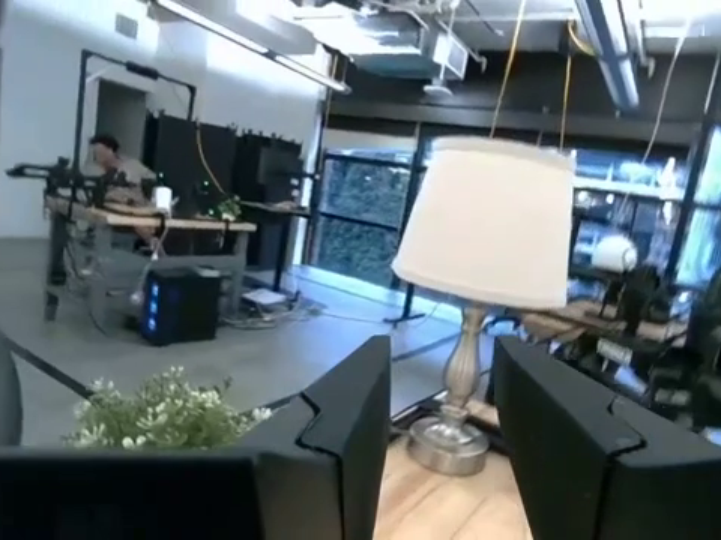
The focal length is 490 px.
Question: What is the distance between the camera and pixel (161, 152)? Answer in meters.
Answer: 3.762 meters.

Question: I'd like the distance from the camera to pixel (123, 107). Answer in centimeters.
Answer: 448.6 centimeters.

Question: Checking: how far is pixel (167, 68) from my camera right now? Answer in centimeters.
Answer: 498.4 centimeters.

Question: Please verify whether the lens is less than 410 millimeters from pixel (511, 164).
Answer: No.

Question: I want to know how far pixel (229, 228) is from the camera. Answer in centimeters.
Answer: 398.0 centimeters.

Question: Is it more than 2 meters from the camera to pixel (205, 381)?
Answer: Yes.

